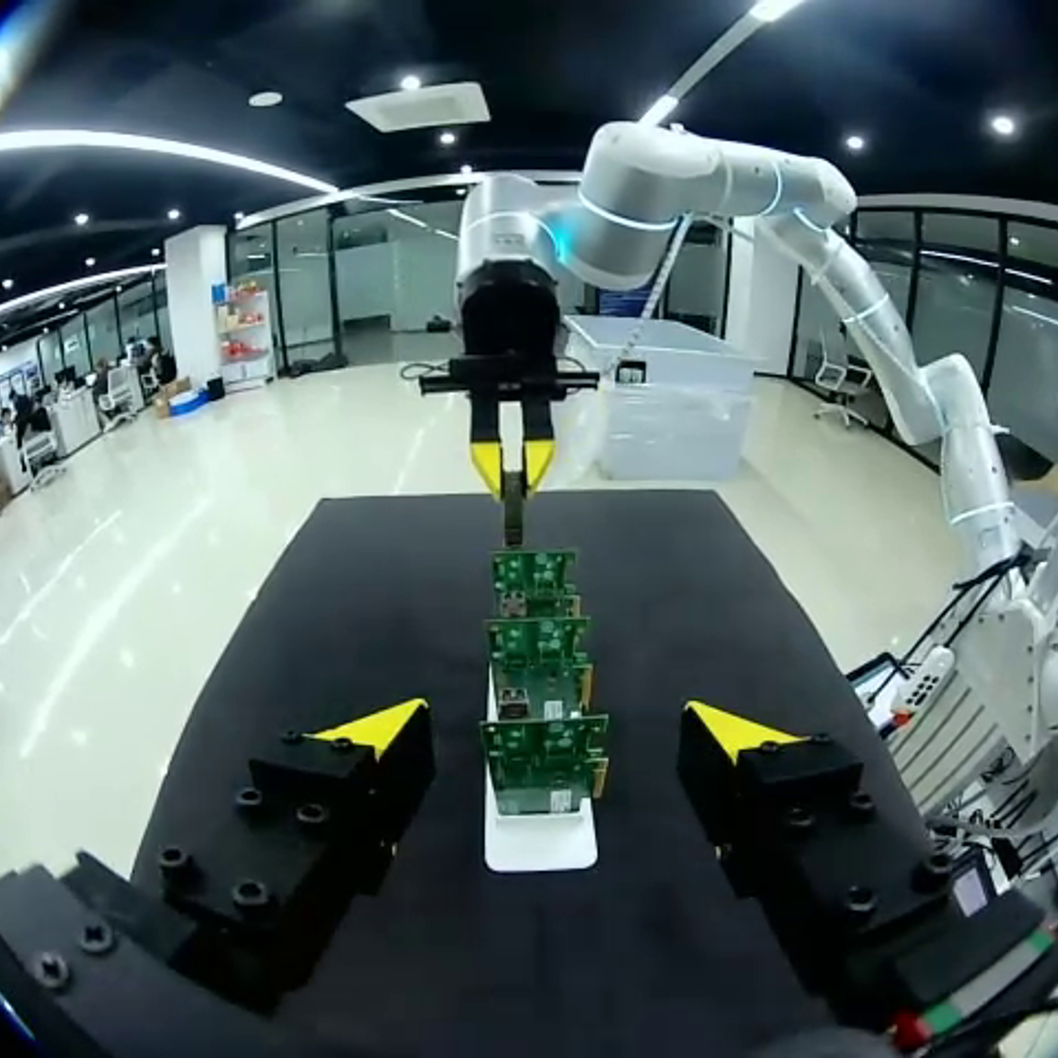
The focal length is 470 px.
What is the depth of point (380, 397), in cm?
403.0
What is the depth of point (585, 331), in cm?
288.8
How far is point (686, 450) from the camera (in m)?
2.538
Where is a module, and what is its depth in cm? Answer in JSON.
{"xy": [547, 754], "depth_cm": 23.6}
